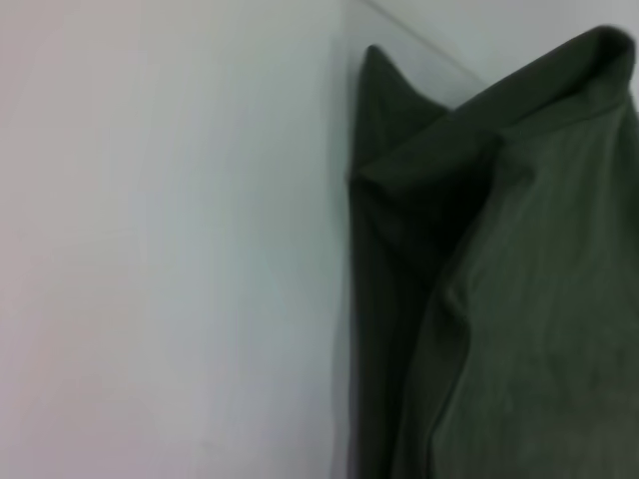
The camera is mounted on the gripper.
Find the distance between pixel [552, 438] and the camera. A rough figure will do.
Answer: roughly 0.28 meters
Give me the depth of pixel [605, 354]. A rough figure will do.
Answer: roughly 0.33 meters
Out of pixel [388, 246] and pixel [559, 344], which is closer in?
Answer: pixel [388, 246]
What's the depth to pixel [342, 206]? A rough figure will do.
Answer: roughly 0.25 meters
